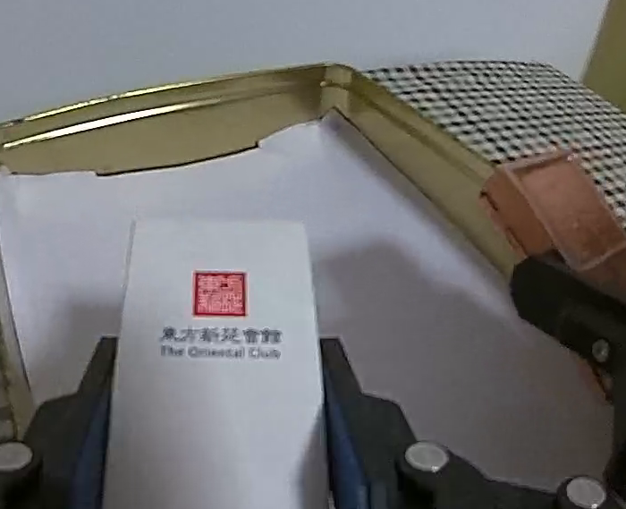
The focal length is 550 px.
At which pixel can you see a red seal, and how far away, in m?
(220, 294), 0.116 m

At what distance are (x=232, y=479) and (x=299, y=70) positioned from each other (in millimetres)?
243

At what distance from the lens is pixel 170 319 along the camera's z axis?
111 millimetres

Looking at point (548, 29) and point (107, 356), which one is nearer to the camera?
point (107, 356)

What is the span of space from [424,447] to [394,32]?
15.34 inches

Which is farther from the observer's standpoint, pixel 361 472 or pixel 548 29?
pixel 548 29

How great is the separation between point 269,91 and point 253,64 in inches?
3.90

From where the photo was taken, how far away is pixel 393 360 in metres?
0.208

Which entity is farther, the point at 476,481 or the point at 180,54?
the point at 180,54

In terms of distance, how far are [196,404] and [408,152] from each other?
0.682 feet

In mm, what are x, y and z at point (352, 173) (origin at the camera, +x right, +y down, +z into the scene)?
(22, -42, 292)

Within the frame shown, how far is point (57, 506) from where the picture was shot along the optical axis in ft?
0.235

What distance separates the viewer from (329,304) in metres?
0.226

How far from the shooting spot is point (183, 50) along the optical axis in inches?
13.59

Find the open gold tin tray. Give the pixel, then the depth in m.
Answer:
(163, 111), 0.262 m

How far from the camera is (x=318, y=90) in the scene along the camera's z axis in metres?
0.304

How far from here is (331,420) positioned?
104mm

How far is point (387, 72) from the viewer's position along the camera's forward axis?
1.406 feet

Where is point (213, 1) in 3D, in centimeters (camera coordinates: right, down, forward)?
(-6.2, -16.6, 33.1)
